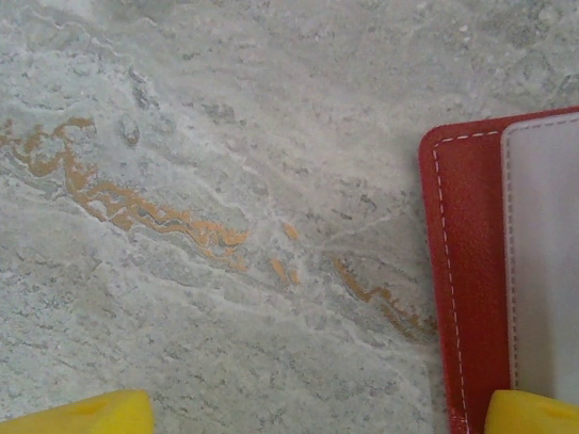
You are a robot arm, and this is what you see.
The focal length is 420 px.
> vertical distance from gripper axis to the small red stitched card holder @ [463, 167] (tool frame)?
Up: 0.050 metres
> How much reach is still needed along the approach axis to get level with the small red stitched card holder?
0.022 metres
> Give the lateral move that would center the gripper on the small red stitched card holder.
Right: 0.031 metres
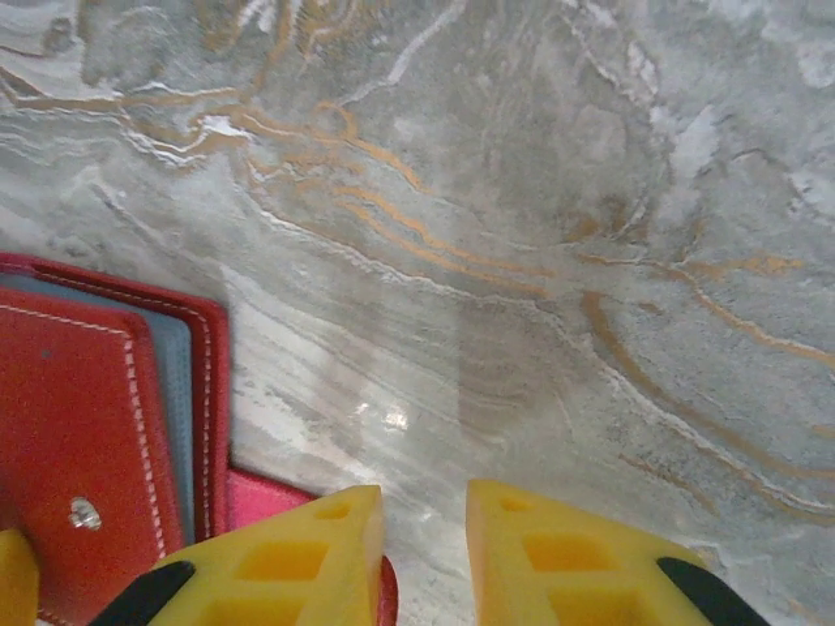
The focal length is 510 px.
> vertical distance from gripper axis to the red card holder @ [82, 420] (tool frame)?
Up: 0.007 metres
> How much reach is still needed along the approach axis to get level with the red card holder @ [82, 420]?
0.016 metres
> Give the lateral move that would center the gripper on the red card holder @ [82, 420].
Left: 0.071 metres
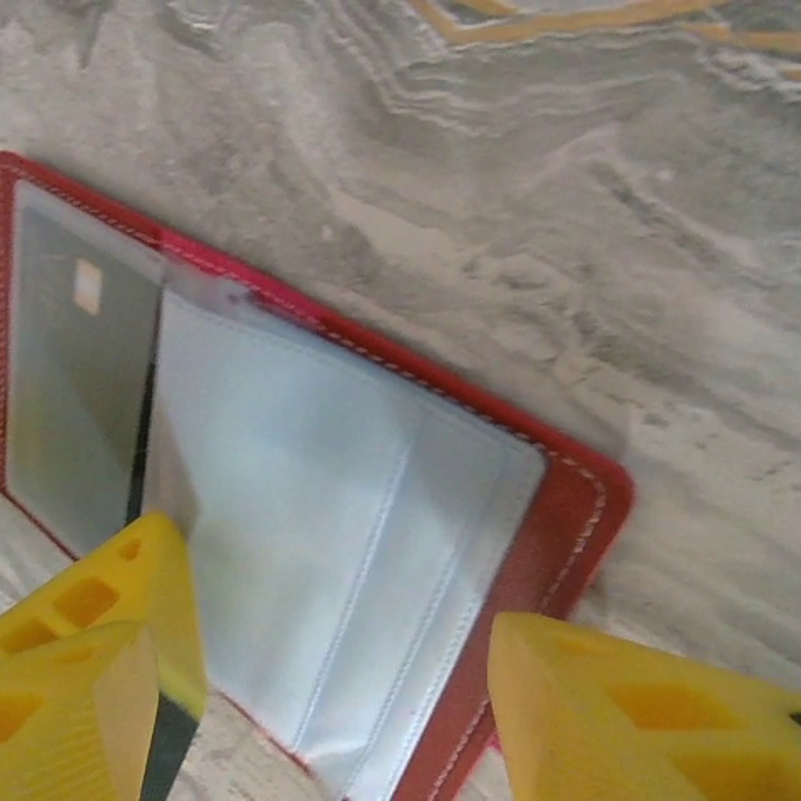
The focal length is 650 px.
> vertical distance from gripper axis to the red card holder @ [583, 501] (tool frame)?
Up: 0.017 metres
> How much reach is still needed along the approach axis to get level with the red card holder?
0.012 metres
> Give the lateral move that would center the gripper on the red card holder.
Right: 0.039 metres
